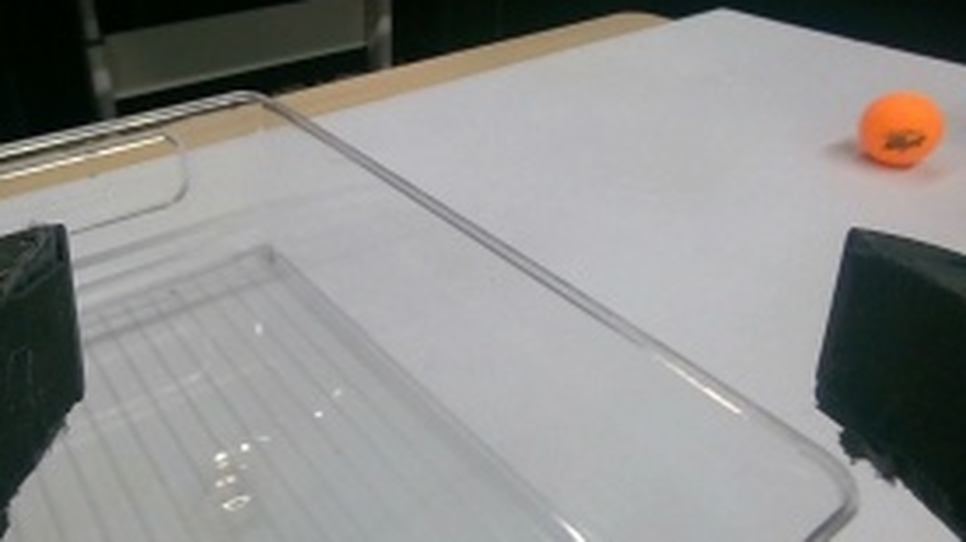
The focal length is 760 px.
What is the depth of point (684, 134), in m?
0.47
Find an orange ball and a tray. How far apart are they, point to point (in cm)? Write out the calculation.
Orange ball: at (897, 138), depth ≈ 40.9 cm
Tray: at (383, 438), depth ≈ 25.0 cm
Offset in the image plane ≈ 30.3 cm
Depth offset = 40.9 - 25.0 = 15.9 cm
Total distance = √(offset in the image plane² + depth offset²) = √(30.3² + 15.9²) = 34.2 cm
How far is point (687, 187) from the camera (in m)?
0.41
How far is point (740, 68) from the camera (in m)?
0.58
